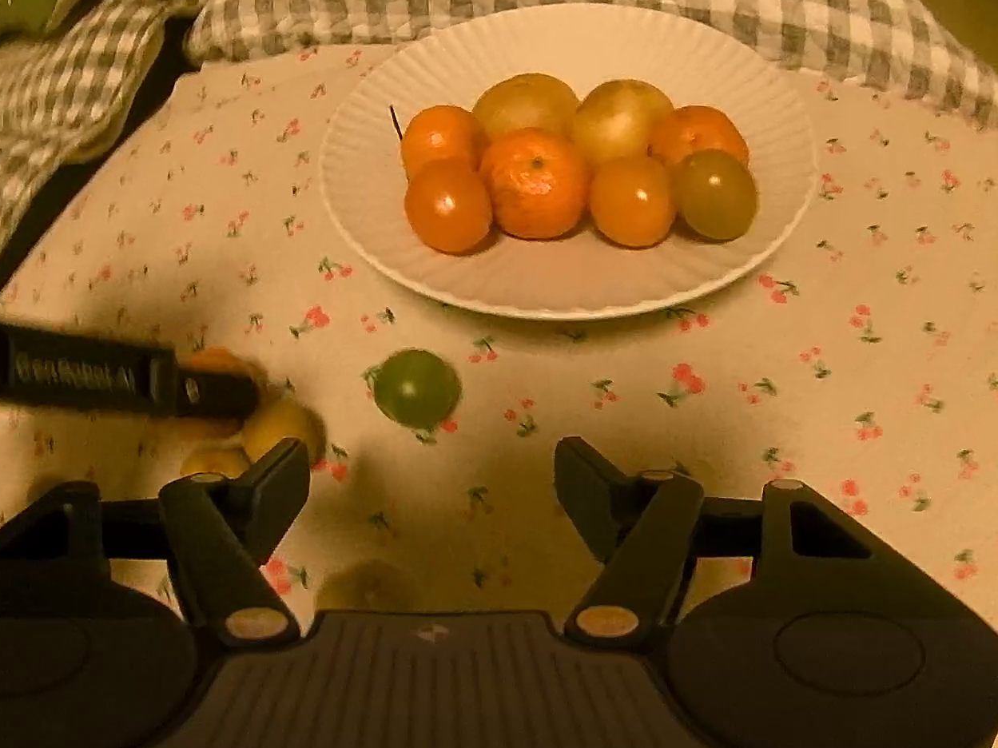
- Hey, how wide's the green fruit at (415, 387), in metres?
- 0.029 m.
- How wide is the larger orange at (535, 173) where the fingers would close on it, in metres?
- 0.037 m.
- From the camera's point of view, which is nearer: the cherry-print cloth or the white plate?
- The cherry-print cloth.
